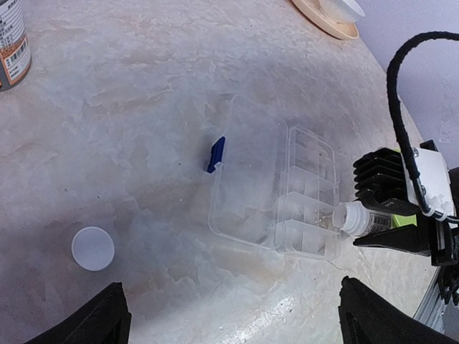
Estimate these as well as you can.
Operator: If this photo were turned upside down, would the white cap @ (93, 246) show up to the left or right of the white bottle @ (359, 221)?
Robot: right
Operator: Does a rightward nudge carry the white bottle @ (359, 221) toward the centre or away from the centre of the image?
Robot: away from the centre
Operator: Nudging the white cap @ (93, 246) sideways with fingers on its right side in the camera's view: away from the gripper or toward the gripper?
Robot: away from the gripper
